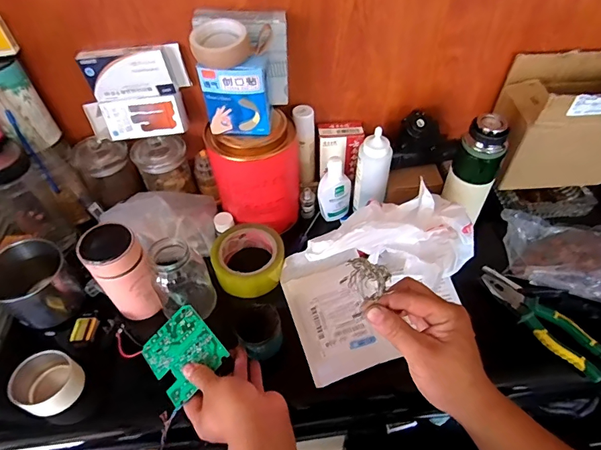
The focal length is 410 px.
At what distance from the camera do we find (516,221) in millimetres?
611

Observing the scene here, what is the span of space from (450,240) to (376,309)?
7.50 inches

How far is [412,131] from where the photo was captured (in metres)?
0.621

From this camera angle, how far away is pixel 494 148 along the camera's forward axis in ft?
1.729

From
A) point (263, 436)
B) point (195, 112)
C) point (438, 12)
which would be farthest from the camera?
point (195, 112)

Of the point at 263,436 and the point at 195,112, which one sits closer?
the point at 263,436

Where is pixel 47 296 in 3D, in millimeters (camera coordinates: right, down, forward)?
(-324, 95, 565)

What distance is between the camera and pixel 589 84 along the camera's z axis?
60.6 cm

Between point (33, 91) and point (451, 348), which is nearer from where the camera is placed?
point (451, 348)

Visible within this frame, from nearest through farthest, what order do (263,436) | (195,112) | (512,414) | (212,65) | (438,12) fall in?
(512,414) < (263,436) < (212,65) < (438,12) < (195,112)

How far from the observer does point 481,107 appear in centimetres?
65.4

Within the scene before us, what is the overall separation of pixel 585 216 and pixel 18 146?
2.814 ft

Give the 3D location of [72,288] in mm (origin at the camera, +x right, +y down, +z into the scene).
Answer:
(-304, 87, 584)

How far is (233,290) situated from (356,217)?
0.678 feet

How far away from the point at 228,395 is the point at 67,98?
473 mm

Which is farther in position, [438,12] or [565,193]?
[565,193]

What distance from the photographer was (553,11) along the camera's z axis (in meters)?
0.544

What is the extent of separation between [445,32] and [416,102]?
0.111 m

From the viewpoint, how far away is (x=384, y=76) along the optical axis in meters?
0.617

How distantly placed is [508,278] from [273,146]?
39.9 centimetres

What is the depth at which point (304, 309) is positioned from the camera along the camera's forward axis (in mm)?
582

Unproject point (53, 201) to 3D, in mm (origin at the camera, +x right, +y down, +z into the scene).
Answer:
(-363, -33, 653)

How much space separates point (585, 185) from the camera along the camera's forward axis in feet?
2.153
